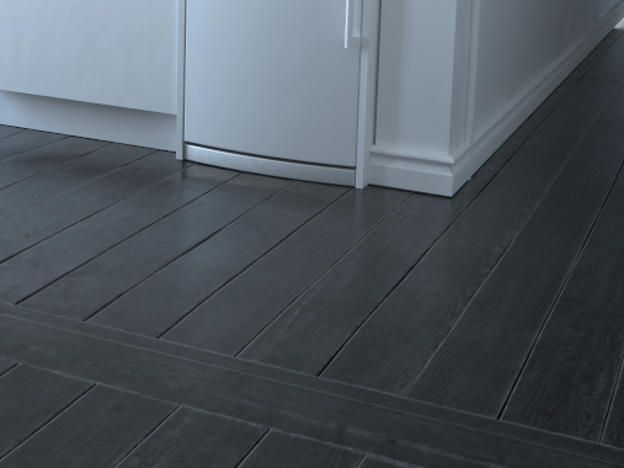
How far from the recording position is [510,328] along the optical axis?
236 centimetres

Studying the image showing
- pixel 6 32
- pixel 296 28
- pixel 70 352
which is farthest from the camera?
pixel 6 32

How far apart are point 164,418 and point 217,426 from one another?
96 mm

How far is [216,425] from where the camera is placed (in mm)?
1950

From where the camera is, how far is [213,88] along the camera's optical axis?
3.30m

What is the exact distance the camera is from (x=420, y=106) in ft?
10.3

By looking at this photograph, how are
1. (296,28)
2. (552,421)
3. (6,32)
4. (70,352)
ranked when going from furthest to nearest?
1. (6,32)
2. (296,28)
3. (70,352)
4. (552,421)

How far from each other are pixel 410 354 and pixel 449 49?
1.13 m

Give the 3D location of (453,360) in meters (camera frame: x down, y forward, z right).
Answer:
(0.24, 2.22, 0.28)

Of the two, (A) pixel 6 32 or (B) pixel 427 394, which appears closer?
(B) pixel 427 394

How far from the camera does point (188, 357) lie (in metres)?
2.18

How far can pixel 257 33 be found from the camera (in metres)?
3.17

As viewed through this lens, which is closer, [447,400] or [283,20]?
[447,400]

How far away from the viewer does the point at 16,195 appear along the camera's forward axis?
3047 millimetres

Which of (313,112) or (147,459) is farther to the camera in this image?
(313,112)

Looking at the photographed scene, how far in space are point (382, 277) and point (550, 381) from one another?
0.56 meters

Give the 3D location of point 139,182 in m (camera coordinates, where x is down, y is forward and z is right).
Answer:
(-0.15, 3.20, -0.50)

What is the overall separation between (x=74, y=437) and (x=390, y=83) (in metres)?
1.61

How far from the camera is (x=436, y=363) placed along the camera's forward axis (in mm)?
2201

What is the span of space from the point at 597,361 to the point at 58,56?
2054mm

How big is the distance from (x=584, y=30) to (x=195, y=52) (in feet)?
8.95

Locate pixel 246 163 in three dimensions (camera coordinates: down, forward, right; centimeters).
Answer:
(-21, 333, -20)

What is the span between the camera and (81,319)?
232 centimetres
